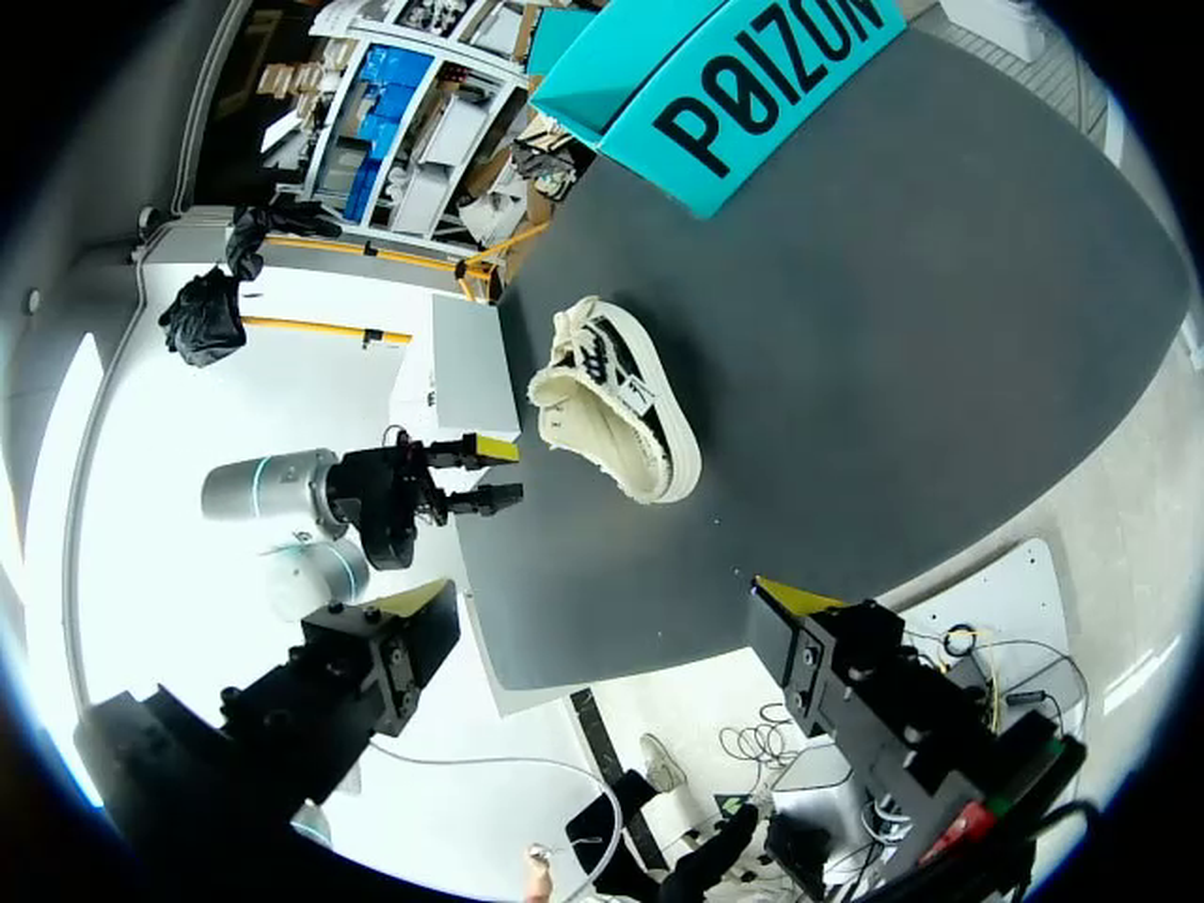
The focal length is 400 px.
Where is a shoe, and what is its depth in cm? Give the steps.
Location: (574, 396)
Edges: (544, 438), (666, 383)
Apparent size = sqrt((666 - 544)**2 + (438 - 383)**2) = 134 px
Real size ~ 13.3 cm
Distance from the camera = focal length * real size / apparent size = 400 * 13.3 / 134 = 39.7 cm
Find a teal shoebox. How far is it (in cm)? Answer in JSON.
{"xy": [666, 117], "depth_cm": 24.4}
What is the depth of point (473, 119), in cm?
143.9
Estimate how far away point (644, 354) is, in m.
0.396
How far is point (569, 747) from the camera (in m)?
1.439
